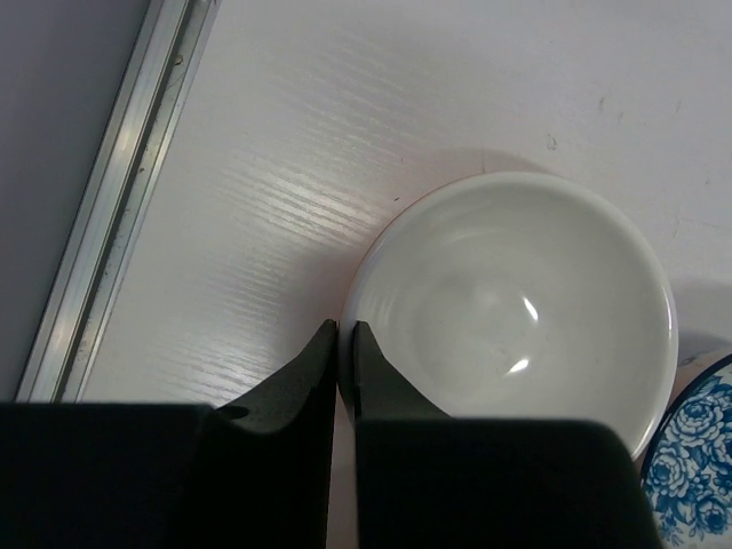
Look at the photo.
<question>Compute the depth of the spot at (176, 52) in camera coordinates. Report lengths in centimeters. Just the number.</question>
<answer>20</answer>
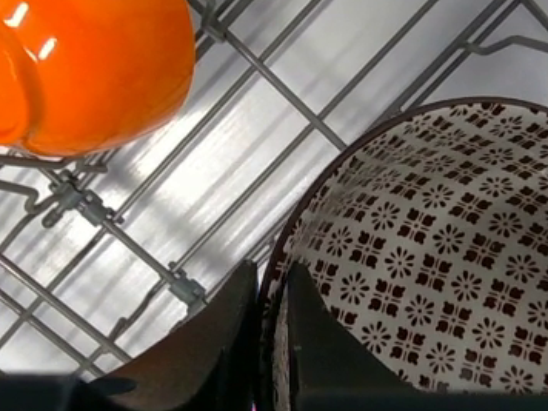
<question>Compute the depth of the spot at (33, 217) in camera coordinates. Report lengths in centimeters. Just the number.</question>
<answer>30</answer>
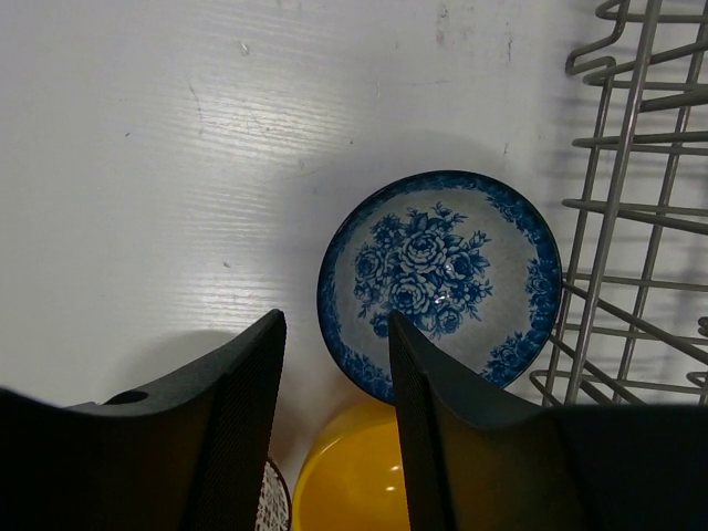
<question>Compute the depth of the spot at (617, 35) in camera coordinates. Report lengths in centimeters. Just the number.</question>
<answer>23</answer>
